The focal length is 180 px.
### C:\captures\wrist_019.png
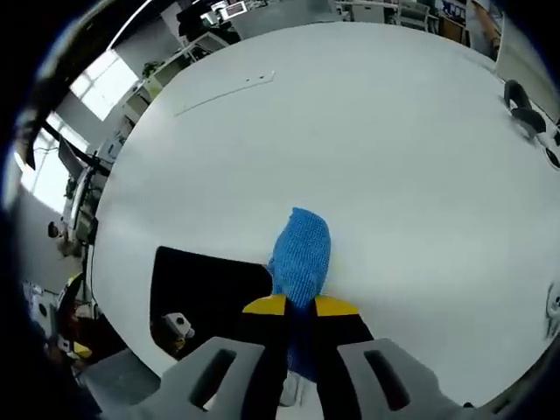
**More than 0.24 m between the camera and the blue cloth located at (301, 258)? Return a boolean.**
false

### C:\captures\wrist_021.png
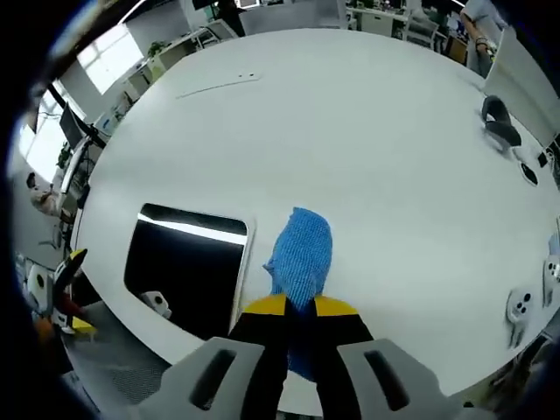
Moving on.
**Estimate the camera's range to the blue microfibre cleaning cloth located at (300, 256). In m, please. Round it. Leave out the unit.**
0.11

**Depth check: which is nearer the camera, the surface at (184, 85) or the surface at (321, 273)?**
surface at (321, 273)

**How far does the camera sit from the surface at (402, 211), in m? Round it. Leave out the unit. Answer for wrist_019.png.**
0.15

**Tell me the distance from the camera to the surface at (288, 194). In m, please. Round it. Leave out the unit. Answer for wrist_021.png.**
0.22

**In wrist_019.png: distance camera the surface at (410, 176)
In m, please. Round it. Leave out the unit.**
0.16

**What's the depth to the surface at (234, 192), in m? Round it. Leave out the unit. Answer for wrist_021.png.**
0.23

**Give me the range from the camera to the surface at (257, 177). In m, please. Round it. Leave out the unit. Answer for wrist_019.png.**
0.21

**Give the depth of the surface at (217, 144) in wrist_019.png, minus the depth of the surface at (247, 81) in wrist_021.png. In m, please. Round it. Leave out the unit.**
-0.09

